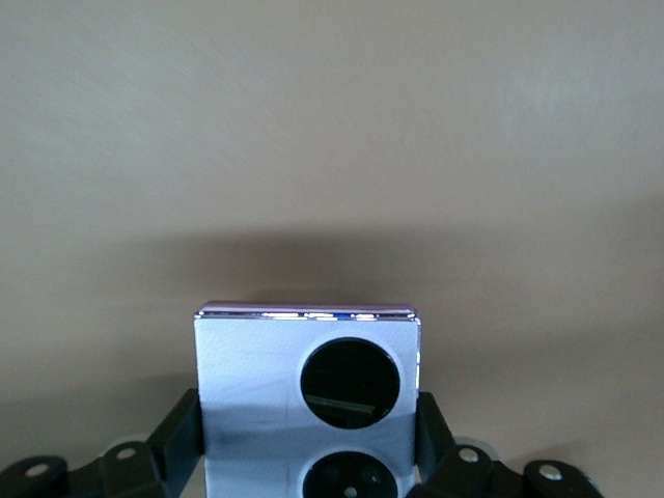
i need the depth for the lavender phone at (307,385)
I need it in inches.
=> The distance between the lens and the lavender phone at (307,385) is 5.0 in.
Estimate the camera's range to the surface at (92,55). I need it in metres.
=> The distance from the camera to the surface at (92,55) is 0.154 m.
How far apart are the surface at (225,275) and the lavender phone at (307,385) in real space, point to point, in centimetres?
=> Straight-line distance, the surface at (225,275) to the lavender phone at (307,385): 7.2 cm.
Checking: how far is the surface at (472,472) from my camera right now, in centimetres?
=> The surface at (472,472) sits 10.1 cm from the camera.
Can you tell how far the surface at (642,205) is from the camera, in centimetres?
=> The surface at (642,205) is at a depth of 22.6 cm.
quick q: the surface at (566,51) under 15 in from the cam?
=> yep
